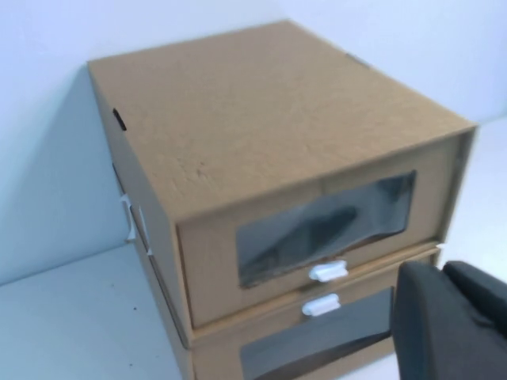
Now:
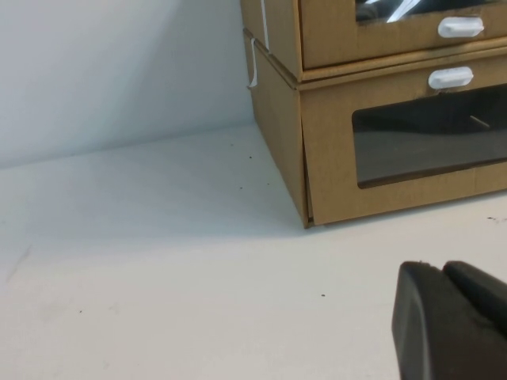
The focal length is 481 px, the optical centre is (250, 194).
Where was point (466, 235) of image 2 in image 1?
out of view
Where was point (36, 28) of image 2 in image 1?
out of view
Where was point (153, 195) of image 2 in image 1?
out of view
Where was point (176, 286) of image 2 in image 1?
out of view
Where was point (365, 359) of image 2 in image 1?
out of view
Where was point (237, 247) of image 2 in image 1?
out of view
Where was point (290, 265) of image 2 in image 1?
out of view
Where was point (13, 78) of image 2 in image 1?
out of view
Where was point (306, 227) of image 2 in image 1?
out of view
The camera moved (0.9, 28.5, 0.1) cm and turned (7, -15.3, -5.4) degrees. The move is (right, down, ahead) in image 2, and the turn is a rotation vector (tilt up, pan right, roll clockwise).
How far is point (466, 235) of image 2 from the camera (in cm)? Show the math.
In image 1: out of view, so can't triangulate
Depth by eye ≈ 41.3 cm
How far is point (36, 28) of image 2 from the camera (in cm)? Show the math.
In image 1: out of view, so can't triangulate
Depth by eye ≈ 61.7 cm
